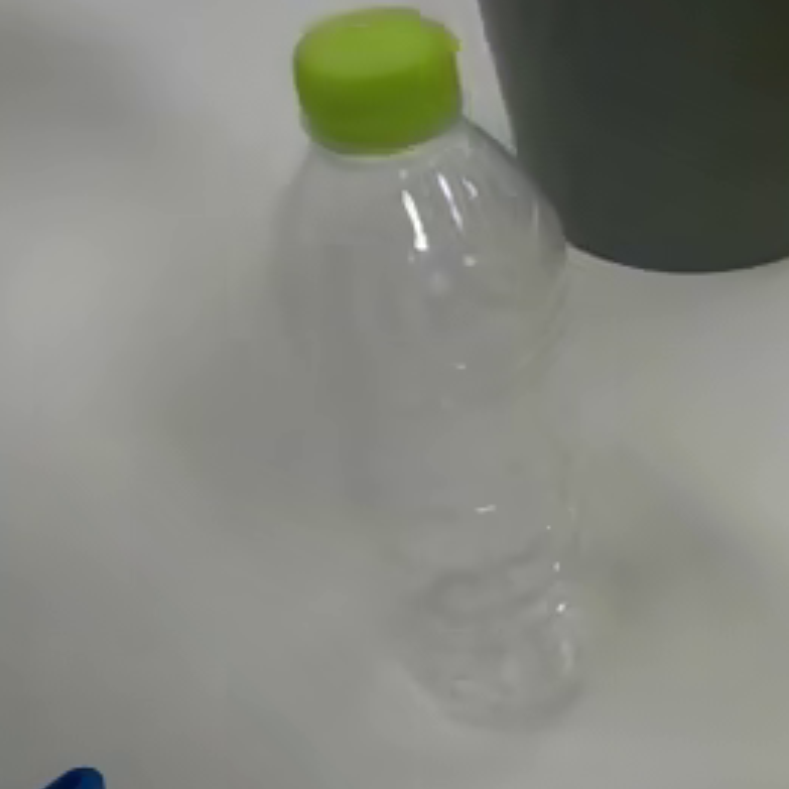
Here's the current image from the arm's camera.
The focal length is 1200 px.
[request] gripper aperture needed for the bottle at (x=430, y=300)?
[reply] It's about 5.1 cm across.
